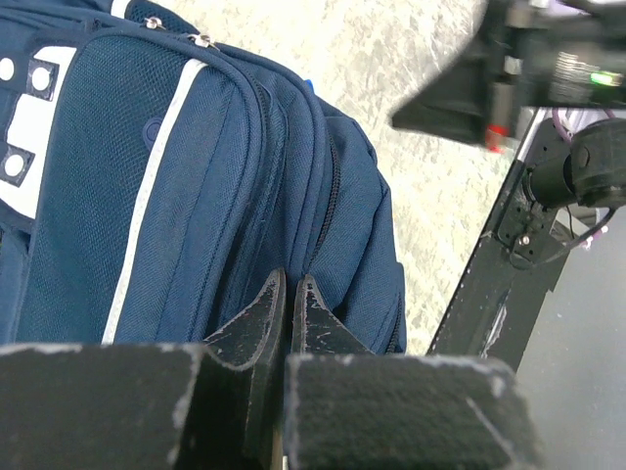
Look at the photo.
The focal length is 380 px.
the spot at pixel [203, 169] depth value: 6 inches
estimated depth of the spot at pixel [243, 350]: 3 inches
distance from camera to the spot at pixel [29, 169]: 8 inches
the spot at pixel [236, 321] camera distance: 4 inches
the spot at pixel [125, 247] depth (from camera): 7 inches
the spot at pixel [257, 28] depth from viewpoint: 18 inches
